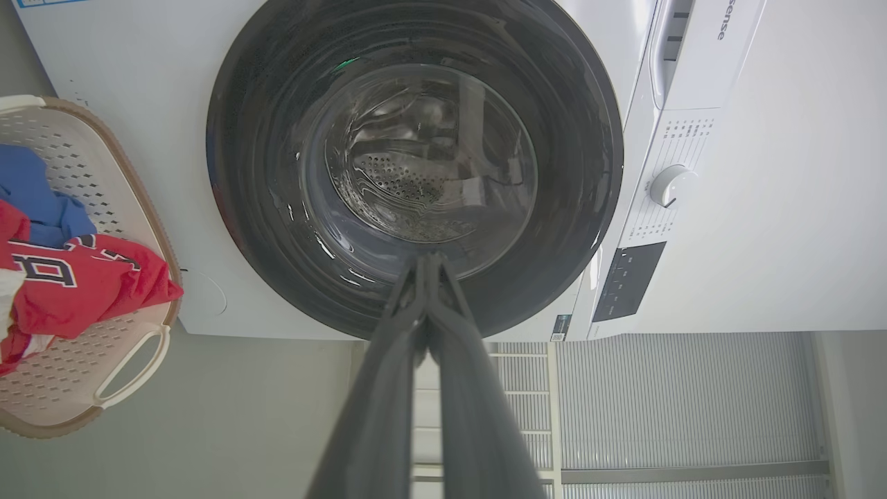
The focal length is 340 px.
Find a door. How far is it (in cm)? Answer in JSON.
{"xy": [416, 152], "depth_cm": 46.5}
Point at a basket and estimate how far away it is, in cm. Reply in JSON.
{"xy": [89, 172], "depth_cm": 37.6}
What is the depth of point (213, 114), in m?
0.369
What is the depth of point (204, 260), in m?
0.530
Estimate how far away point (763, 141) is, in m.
0.442
